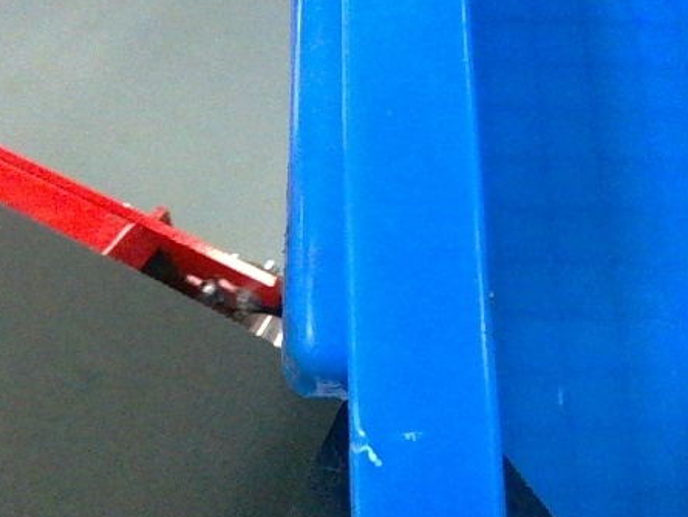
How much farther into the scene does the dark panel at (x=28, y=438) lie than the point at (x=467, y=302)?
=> 248mm
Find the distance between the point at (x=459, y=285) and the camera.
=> 67mm
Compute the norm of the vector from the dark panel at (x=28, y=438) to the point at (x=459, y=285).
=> 314mm
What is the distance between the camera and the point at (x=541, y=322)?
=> 233mm
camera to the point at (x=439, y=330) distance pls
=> 66mm
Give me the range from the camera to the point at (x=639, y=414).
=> 223mm
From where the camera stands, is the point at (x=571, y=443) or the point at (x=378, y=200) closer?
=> The point at (x=378, y=200)
